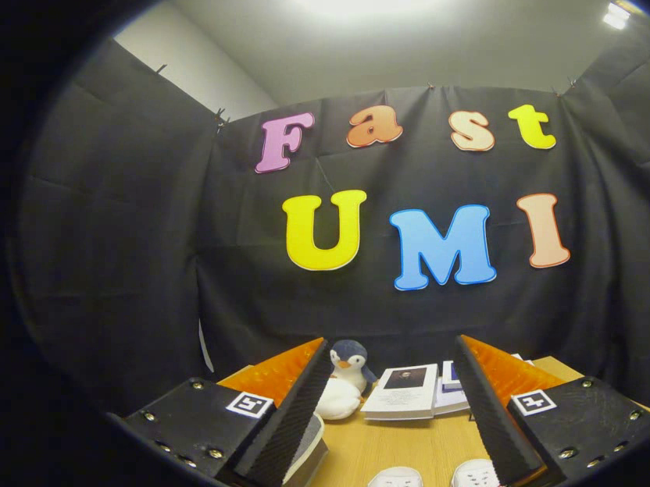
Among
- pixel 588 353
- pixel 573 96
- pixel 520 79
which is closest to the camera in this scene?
pixel 588 353

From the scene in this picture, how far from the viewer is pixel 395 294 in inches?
32.18

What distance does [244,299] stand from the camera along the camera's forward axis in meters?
1.013

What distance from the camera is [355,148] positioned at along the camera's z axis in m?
0.968

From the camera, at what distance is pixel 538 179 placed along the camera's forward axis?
27.20 inches

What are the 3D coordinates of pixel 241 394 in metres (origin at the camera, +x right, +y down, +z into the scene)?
(-0.039, 0.067, 0.082)

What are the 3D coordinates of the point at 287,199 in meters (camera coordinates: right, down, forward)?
(-0.155, -0.200, 1.019)

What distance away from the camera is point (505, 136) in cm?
76.7

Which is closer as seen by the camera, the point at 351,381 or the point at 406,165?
the point at 351,381

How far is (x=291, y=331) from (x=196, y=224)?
72.0 cm

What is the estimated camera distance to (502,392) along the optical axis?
69mm

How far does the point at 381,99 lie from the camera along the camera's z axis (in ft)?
3.240

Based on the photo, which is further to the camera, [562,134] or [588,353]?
[562,134]

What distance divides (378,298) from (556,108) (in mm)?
1331

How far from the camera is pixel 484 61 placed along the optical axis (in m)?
1.356

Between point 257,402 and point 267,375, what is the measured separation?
0.033m

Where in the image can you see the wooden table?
(393, 449)

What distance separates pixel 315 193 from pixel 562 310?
1070 mm
